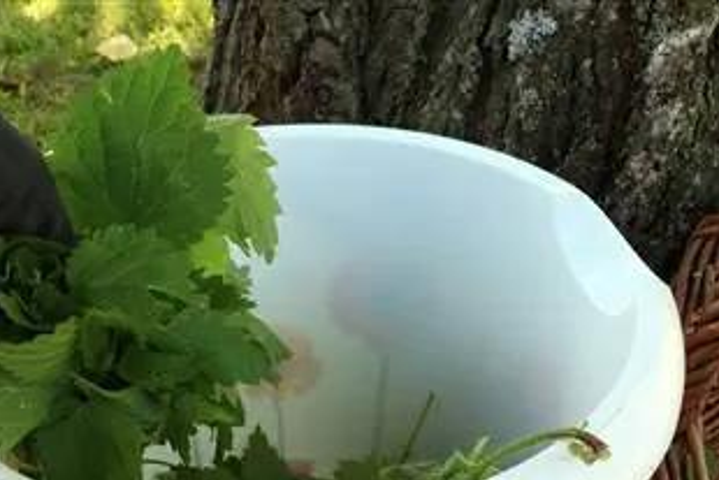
the nettle leaf located at (142, 154) width estimate - 6.0cm
the nettle leaf located at (142, 154) range from camera - 89.9cm
